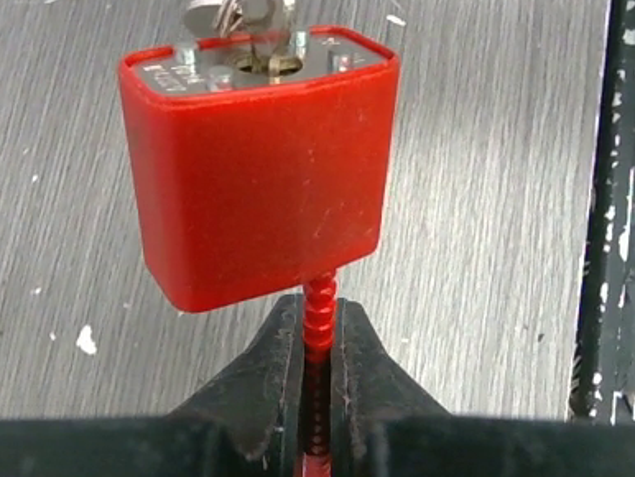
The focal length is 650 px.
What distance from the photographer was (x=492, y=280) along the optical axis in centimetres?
26.4

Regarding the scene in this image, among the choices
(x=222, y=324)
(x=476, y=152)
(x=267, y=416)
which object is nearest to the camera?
(x=267, y=416)

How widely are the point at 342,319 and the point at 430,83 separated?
0.181m

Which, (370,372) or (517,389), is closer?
(370,372)

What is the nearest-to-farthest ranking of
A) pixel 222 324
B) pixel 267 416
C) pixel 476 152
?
1. pixel 267 416
2. pixel 222 324
3. pixel 476 152

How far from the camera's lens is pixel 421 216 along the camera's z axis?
0.266 metres

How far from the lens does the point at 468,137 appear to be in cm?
27.4

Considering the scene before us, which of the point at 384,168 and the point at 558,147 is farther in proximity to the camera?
the point at 558,147

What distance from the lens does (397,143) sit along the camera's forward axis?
0.888ft

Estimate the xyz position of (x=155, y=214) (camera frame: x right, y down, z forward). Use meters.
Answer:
(-0.020, -0.003, 0.079)

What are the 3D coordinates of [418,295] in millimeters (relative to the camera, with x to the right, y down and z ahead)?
(41, 23, 260)

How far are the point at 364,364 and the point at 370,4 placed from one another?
0.717ft

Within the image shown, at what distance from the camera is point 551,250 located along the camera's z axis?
0.268m

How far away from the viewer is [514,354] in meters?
0.259

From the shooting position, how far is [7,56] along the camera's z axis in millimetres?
263

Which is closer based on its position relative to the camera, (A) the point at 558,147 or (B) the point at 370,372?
(B) the point at 370,372

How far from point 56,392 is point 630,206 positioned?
24.5cm

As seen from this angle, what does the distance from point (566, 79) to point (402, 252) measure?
10.9 centimetres

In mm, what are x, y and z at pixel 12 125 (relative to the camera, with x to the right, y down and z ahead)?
(-122, -45, 258)

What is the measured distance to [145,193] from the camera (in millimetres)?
80

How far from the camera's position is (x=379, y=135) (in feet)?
0.274

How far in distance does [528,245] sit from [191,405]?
21.1 centimetres

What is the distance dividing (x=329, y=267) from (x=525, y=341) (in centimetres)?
19.1
